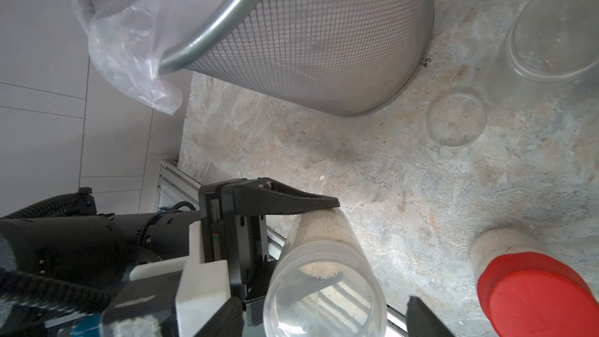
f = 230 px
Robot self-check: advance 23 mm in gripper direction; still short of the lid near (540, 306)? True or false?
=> True
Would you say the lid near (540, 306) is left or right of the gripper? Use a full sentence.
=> To reach the lid near (540, 306), the hand has to go right.
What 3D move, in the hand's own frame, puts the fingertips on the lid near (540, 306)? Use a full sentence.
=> The TCP reaches the lid near (540, 306) after a tool-frame translation of 161 mm to the right, 68 mm down and 50 mm forward.
